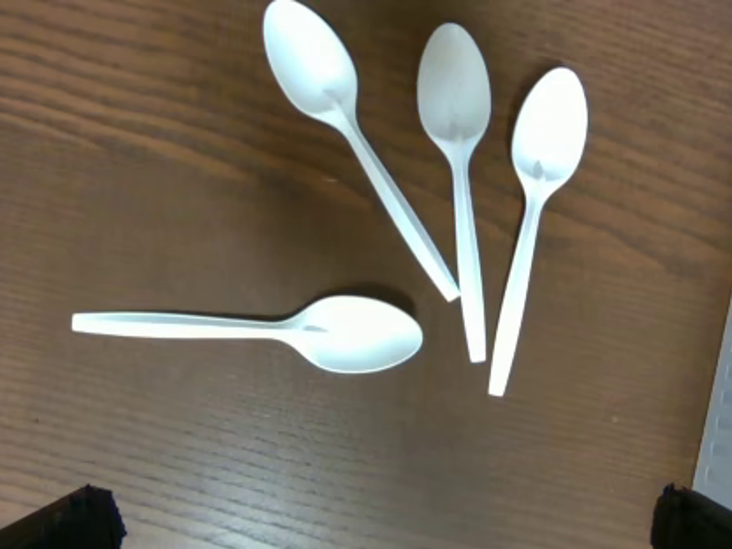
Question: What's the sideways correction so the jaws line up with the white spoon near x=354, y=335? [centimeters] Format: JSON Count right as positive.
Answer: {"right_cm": -1.3}

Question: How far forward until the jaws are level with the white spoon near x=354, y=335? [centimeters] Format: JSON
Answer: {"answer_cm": 17.8}

